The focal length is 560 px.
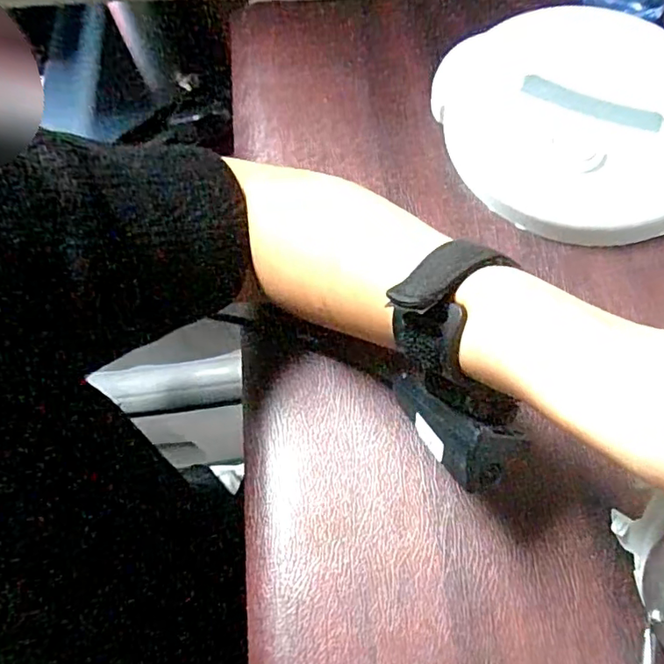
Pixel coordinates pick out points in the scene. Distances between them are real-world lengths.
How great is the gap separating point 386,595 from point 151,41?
54.2 cm

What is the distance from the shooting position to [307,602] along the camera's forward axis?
0.289 metres

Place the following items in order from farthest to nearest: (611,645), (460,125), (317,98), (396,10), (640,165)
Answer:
1. (317,98)
2. (396,10)
3. (460,125)
4. (640,165)
5. (611,645)

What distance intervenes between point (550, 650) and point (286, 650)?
13.8cm

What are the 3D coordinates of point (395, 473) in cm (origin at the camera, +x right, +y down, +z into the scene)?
(3.8, 8.4, 31.5)

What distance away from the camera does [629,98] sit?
1.297 feet

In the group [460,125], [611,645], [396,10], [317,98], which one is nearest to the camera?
[611,645]

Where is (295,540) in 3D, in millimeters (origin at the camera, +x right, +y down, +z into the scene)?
(-18, 117, 305)

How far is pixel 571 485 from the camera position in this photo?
11.31 inches

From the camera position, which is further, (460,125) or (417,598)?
(460,125)

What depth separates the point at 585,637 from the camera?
0.263m

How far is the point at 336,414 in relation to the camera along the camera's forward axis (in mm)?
337

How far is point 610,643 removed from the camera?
25.9 centimetres

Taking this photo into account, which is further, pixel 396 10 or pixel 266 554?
pixel 396 10

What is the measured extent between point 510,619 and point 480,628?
0.057ft

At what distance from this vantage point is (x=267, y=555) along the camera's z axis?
11.97 inches

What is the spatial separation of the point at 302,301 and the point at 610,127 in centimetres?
25.8

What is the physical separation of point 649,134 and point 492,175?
113 millimetres

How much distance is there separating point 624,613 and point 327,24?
53.6cm

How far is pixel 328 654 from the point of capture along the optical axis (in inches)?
10.88

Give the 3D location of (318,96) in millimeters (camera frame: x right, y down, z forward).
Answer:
(-6, -246, 639)

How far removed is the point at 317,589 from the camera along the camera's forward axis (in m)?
0.292

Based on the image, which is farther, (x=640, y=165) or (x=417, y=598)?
(x=640, y=165)
